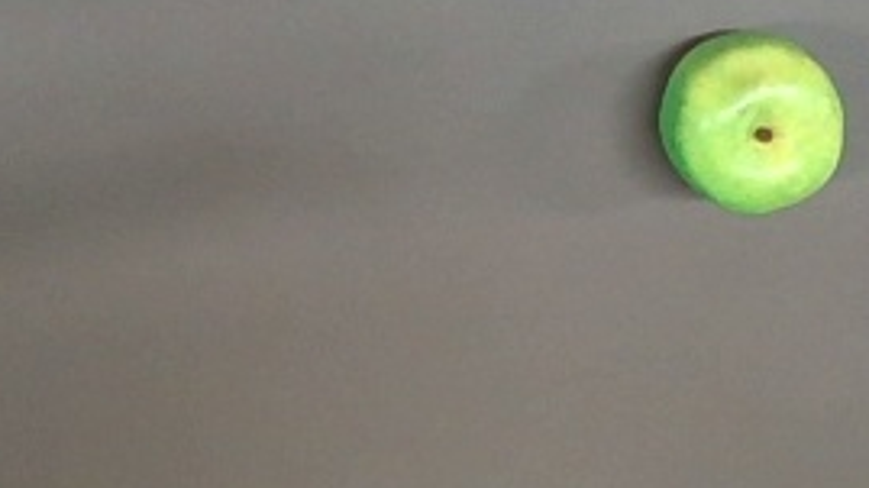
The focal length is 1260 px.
the green fruit located at (751, 111) grip opening: 77 mm
camera-to-green fruit located at (751, 111) distance: 543 mm
